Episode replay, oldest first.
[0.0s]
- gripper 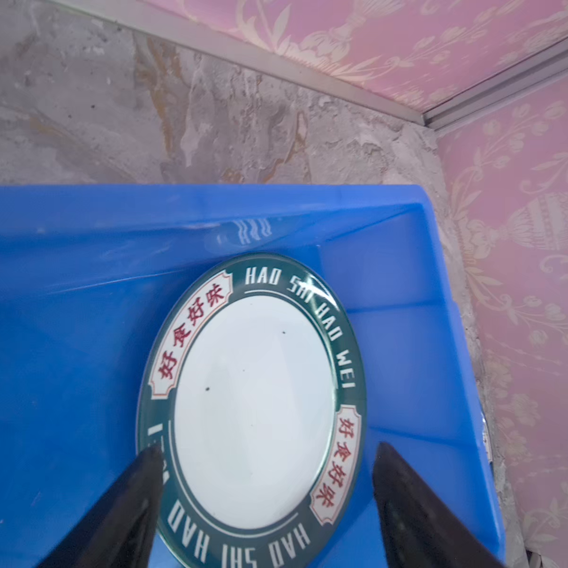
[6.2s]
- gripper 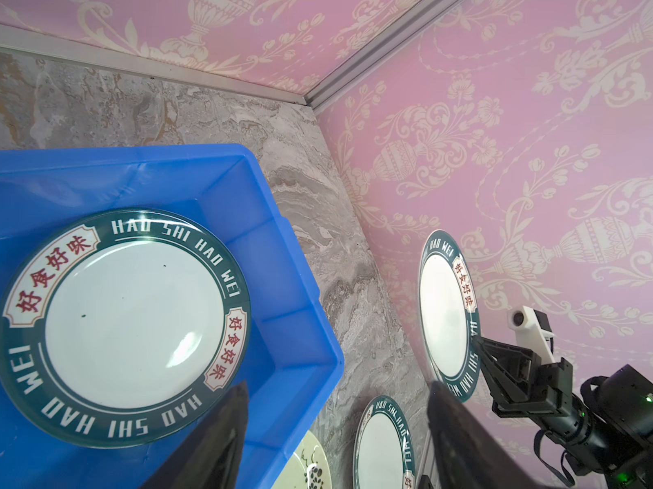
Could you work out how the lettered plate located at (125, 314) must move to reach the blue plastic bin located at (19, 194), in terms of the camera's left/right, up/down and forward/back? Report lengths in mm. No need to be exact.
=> 8 to the left / 81 up / 68 back
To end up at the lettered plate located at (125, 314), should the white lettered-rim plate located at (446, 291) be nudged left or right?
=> left
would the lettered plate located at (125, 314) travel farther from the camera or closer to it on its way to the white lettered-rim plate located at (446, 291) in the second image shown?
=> farther
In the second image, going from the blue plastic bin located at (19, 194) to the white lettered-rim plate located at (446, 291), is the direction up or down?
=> down
